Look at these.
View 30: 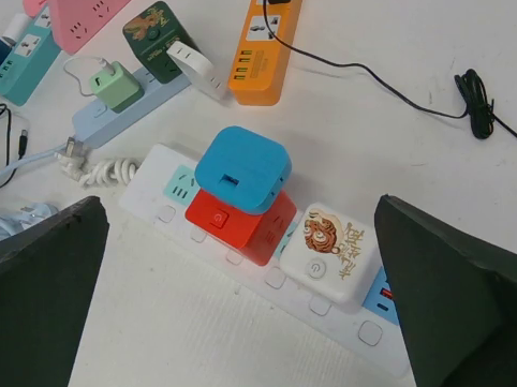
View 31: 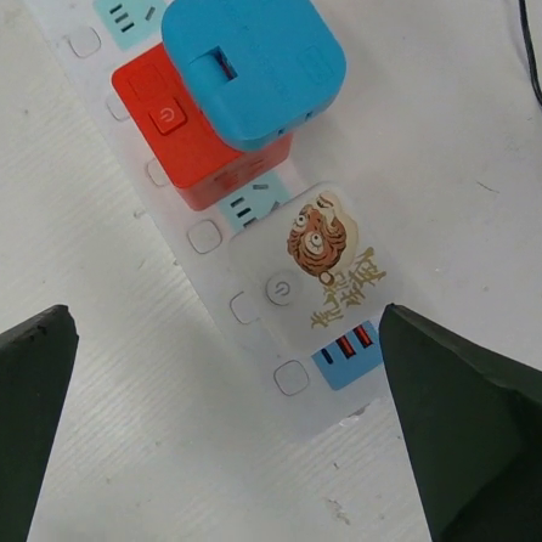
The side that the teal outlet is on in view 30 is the left.
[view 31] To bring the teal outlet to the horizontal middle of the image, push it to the right.
